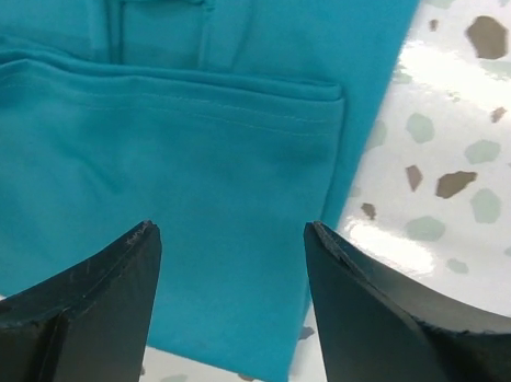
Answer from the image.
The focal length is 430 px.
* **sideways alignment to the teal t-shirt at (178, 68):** 3 cm left.
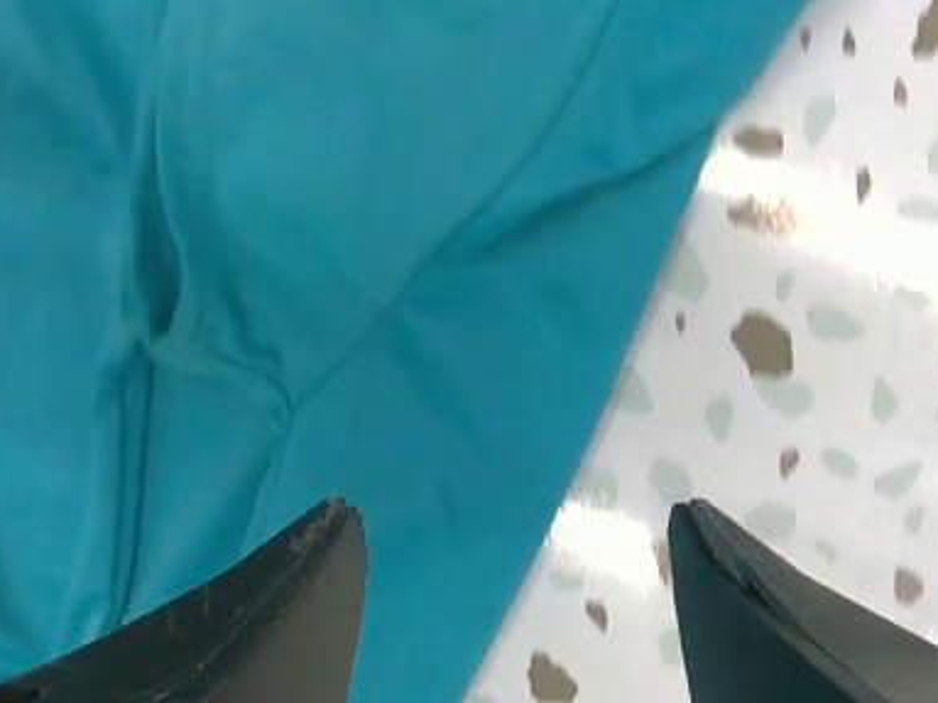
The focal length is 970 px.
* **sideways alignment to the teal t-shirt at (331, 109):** 5 cm left.
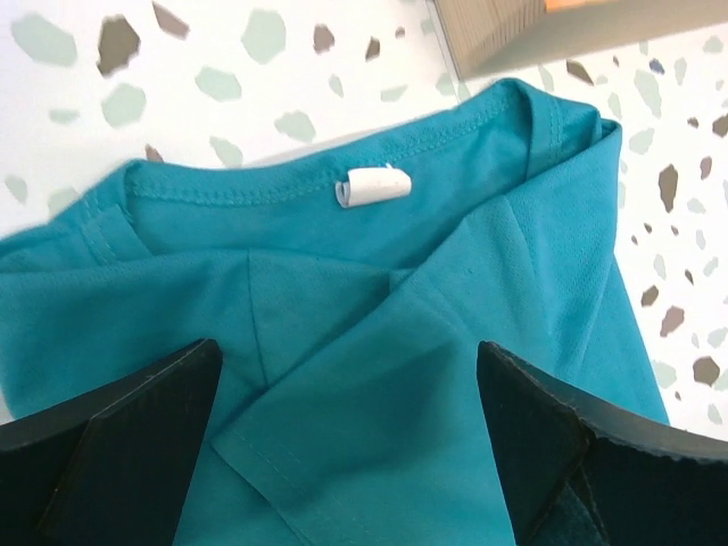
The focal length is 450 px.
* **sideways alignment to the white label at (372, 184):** 1 cm right.
